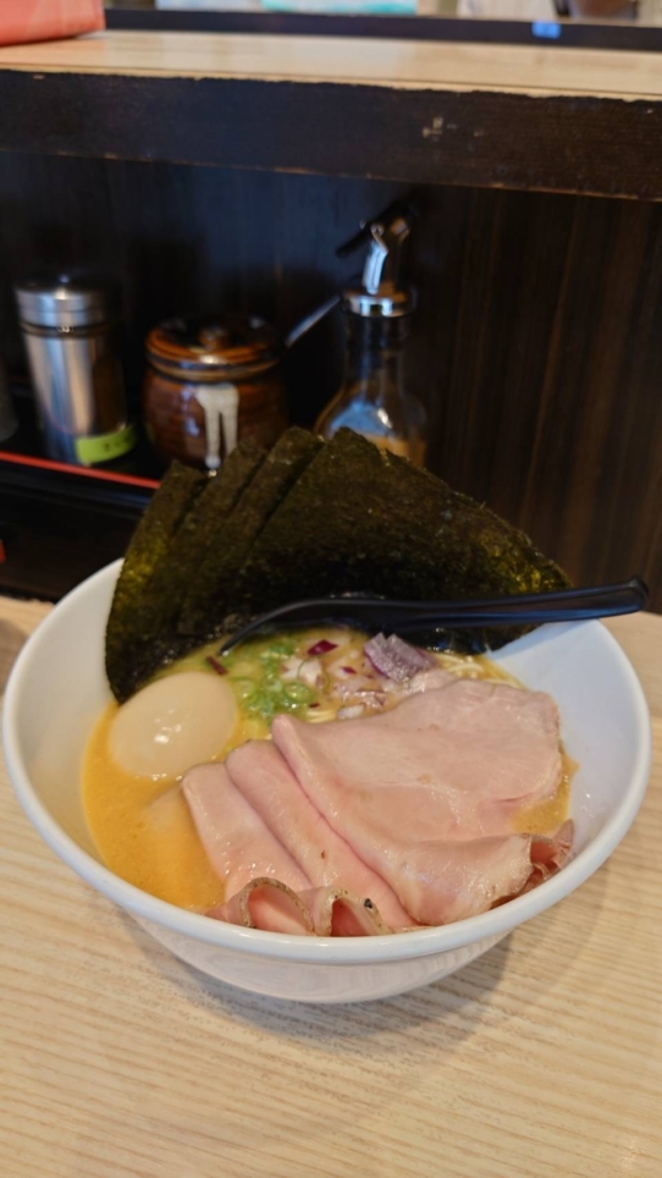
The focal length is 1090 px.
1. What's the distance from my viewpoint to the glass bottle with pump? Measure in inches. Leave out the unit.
22.2
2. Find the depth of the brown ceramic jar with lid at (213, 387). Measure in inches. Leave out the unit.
22.5
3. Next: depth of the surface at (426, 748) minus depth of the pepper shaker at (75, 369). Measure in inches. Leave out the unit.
-7.4
